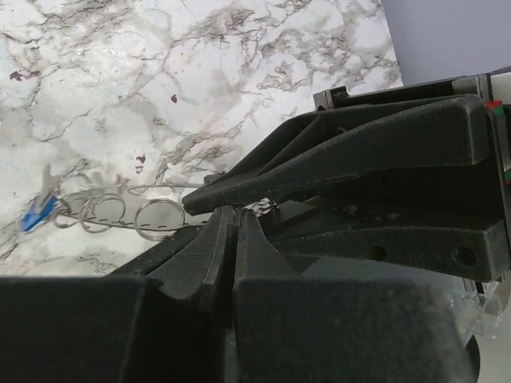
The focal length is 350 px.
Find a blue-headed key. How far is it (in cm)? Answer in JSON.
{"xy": [42, 206], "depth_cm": 32.9}
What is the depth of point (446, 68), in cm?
62.9
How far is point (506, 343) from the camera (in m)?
2.192
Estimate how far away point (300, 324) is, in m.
0.031
